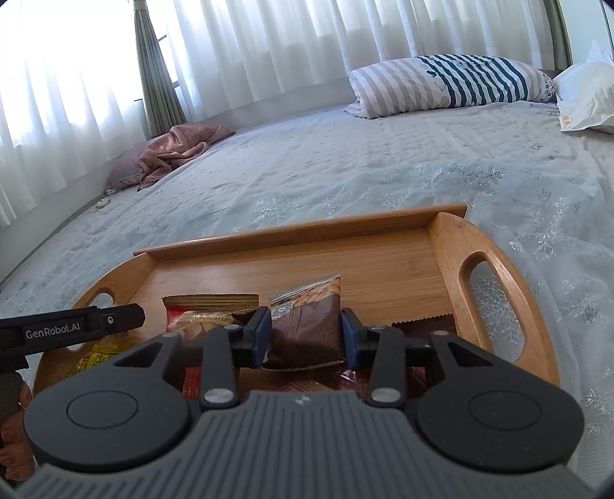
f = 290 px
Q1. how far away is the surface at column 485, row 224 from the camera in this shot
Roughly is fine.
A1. 21 centimetres

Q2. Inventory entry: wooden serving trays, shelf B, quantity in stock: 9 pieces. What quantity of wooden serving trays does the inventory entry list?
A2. The entry lists 9 pieces in stock.

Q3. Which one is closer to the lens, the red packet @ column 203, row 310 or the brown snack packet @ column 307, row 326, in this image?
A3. the brown snack packet

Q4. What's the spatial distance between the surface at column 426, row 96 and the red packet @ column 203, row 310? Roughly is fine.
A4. 98 centimetres

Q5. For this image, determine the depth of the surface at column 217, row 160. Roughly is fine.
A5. 85 centimetres

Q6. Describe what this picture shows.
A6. A black gripper is in front of a wooden tray holding several snack packets, set on a pale patterned cloth, with pillows and white curtains in the background.

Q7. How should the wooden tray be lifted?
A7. Level, by both side handles.

